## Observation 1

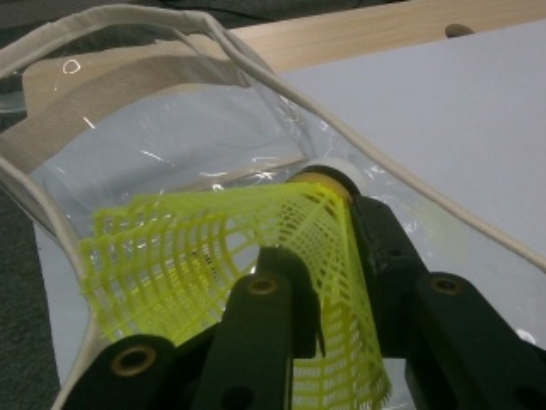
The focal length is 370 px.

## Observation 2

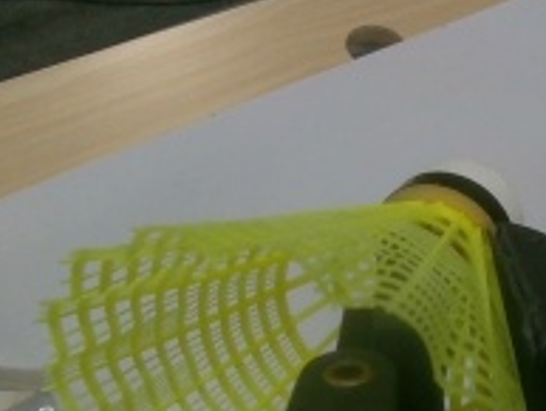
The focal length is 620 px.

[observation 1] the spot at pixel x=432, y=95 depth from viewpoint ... 42.3 centimeters
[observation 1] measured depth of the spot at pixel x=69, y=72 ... 40.6 centimeters
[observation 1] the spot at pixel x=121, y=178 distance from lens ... 33.8 centimeters
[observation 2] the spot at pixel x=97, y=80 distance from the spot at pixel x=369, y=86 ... 18.6 centimeters
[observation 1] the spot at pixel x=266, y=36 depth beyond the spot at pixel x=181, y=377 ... 40.0 centimeters
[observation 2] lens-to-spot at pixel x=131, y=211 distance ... 37.8 centimeters
